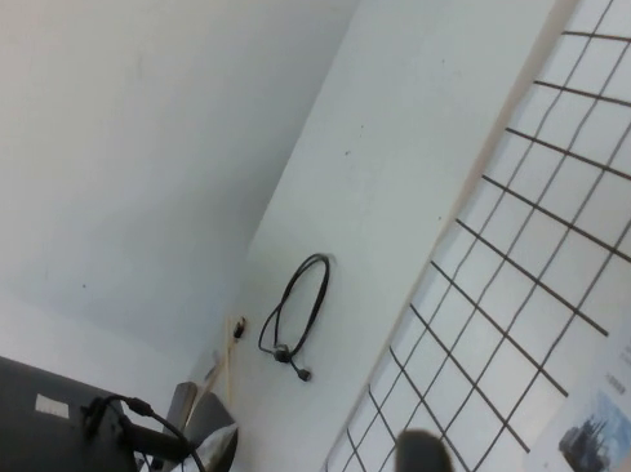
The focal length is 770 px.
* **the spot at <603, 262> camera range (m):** 0.462
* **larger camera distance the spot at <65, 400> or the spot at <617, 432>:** spot at <65, 400>
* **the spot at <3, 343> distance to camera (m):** 1.319
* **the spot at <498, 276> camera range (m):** 0.556
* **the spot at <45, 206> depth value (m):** 1.252
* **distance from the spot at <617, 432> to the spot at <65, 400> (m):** 0.801
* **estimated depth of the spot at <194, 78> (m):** 1.226
